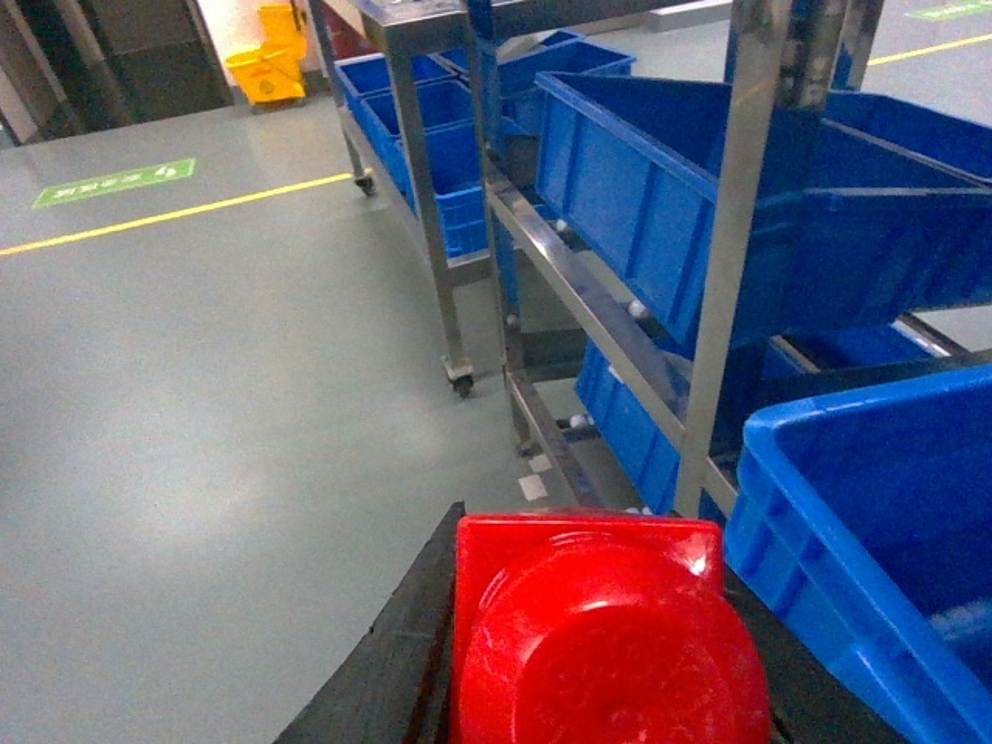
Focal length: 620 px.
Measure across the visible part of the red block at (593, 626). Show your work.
True span ≈ 3.3 cm
Edge pixels: (454, 626), (744, 626)
Apparent span = 744 − 454 = 290 px
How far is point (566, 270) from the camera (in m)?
0.800
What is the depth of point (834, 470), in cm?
35.7
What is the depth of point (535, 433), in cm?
119.9
